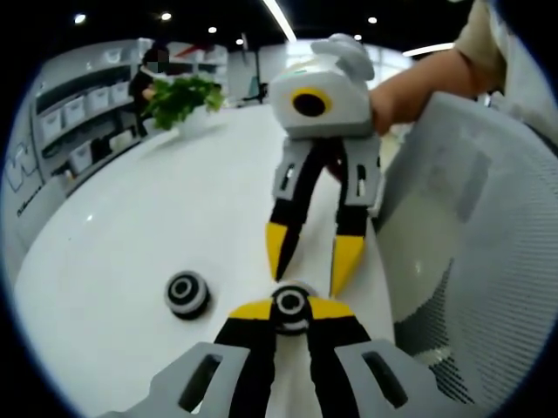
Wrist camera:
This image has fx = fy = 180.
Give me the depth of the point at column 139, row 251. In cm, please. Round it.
Approximately 18 cm
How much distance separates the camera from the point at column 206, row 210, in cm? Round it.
Approximately 25 cm
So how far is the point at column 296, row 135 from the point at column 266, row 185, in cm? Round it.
Approximately 15 cm
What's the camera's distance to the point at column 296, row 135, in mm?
Approximately 150 mm
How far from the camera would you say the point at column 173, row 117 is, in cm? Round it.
Approximately 57 cm
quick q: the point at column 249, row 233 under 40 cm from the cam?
Yes
